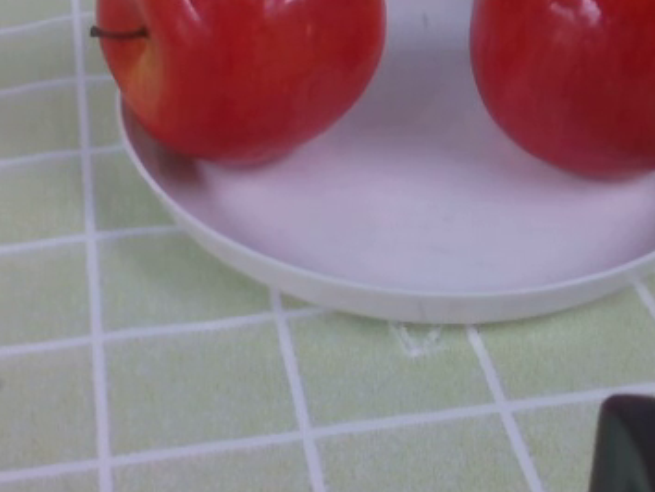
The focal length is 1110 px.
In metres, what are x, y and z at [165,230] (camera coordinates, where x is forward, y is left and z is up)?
(0.317, 0.046, 0.005)

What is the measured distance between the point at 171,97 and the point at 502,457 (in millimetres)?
124

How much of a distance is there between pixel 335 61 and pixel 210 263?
65 millimetres

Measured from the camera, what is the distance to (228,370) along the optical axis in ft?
0.92

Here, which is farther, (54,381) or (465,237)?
(465,237)

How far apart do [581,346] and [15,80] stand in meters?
0.20

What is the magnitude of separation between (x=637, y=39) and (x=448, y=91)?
9.1cm

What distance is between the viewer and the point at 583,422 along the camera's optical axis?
270 mm

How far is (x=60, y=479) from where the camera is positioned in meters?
0.26

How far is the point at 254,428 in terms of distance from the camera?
26.7 cm

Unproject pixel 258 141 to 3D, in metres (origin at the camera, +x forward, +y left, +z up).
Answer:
(0.304, 0.019, 0.029)

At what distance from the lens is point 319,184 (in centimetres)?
33.1

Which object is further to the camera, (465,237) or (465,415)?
(465,237)

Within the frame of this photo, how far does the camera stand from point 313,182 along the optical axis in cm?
33.1

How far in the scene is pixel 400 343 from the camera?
0.29 metres

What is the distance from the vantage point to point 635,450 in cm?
10.1

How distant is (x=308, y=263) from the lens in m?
0.30

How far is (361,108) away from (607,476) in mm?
257

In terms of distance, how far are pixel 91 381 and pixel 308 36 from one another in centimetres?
10.4

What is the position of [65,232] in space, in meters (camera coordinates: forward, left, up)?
(0.316, 0.075, 0.004)

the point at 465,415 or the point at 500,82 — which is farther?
the point at 500,82
